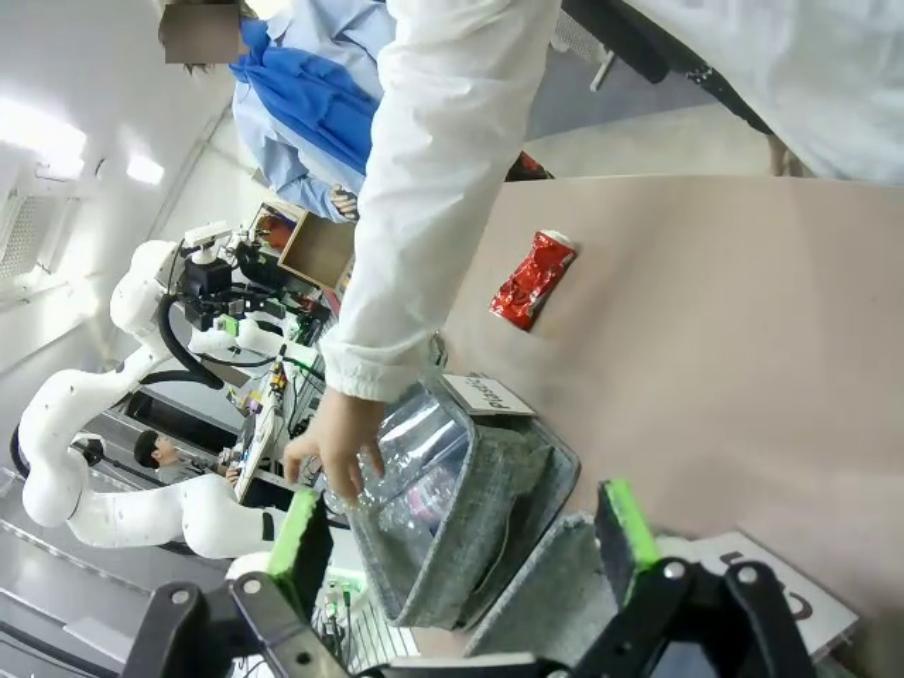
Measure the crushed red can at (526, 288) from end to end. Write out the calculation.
Actual size ~ 12.1 cm
Opposite edges: (507, 319), (561, 234)
Size in the image = sqrt((561 - 507)**2 + (319 - 234)**2) = 101 px
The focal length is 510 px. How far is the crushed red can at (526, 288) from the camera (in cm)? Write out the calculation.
Depth = focal length * actual size / size in the image = 510 * 12.1 / 101 = 61.1 cm
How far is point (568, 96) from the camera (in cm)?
290.2
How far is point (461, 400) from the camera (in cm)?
51.4
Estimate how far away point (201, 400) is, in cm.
501.6
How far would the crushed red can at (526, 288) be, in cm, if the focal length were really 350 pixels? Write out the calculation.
Depth = focal length * actual size / size in the image = 350 * 12.1 / 101 = 41.9 cm
